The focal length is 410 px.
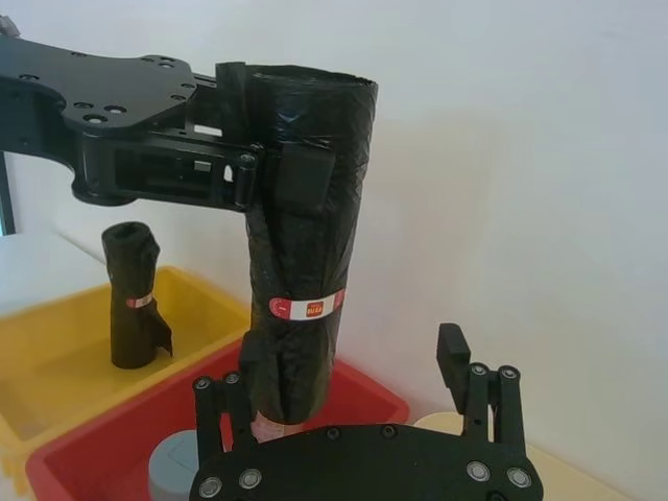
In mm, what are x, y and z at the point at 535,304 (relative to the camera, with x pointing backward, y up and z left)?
(-316, -42, -155)

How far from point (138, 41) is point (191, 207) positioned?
0.667ft

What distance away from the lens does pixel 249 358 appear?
15.7 cm

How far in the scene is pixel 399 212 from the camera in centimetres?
36.0

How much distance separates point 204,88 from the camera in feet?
0.521

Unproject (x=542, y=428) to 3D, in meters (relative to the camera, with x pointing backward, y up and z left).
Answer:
(-0.340, -0.149, -0.173)

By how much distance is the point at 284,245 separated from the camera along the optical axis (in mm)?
148

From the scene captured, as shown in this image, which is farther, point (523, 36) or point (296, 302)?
point (523, 36)

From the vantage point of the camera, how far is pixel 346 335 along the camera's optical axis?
0.433 m

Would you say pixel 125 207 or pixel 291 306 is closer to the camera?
pixel 291 306

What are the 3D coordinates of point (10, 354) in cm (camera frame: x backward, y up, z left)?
(-40.1, -10.3, 32.1)

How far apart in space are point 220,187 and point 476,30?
0.249m

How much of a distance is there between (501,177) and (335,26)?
187mm

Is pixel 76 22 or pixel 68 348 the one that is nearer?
pixel 68 348

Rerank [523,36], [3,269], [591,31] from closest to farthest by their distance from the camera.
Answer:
[591,31], [523,36], [3,269]

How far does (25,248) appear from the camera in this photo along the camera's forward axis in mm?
644

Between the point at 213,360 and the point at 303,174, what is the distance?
300 mm

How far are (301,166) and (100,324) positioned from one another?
1.438ft

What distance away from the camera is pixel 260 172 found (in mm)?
131

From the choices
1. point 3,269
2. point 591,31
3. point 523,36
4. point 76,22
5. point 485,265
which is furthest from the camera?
point 3,269

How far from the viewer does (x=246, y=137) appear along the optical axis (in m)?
0.133

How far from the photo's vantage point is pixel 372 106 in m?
0.139

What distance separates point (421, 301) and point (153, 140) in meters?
0.297
